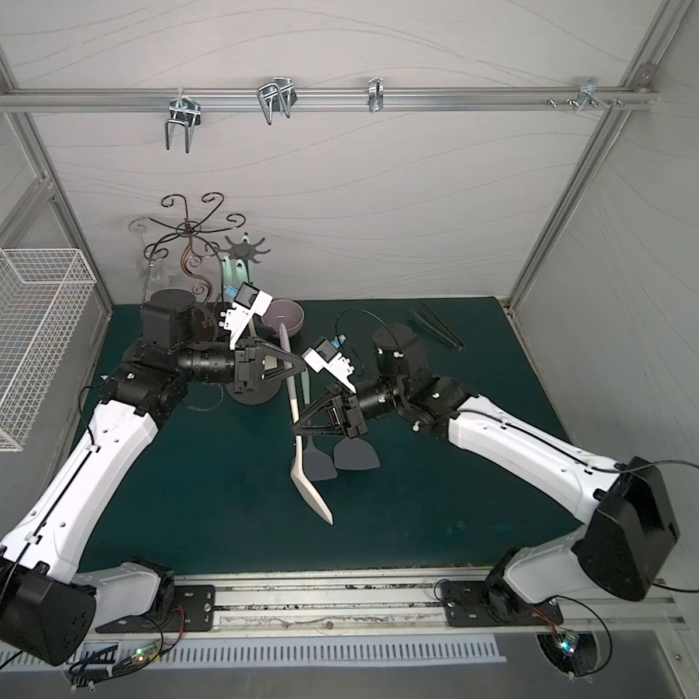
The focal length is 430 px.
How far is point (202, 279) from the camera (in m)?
1.074
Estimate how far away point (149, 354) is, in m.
0.548
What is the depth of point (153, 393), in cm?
50.1
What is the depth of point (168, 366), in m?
0.549
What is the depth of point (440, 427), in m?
0.574
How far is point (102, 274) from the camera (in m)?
1.179
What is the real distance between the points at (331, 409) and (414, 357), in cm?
13.9
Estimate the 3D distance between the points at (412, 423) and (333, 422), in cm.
11.4
